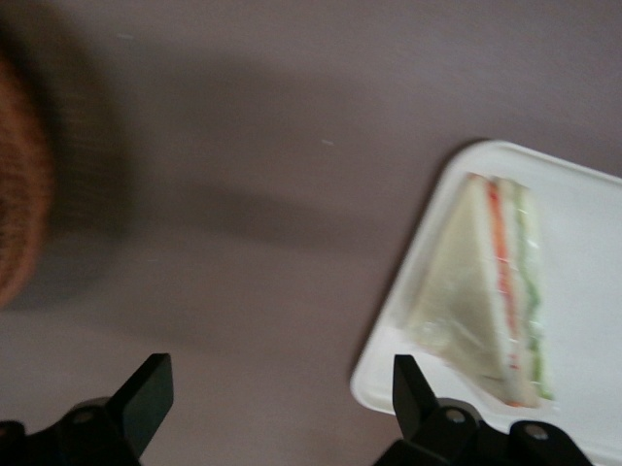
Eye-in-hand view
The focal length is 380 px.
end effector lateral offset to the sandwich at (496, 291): right: 0.151 m
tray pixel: (583, 223)
